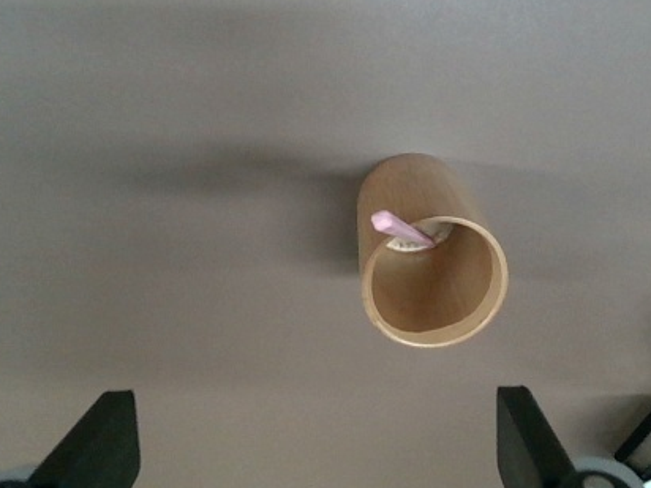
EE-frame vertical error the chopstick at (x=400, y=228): 1.3 cm up
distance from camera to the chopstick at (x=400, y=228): 32.2 cm
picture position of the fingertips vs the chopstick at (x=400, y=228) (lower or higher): lower
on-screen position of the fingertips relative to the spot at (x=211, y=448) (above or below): above
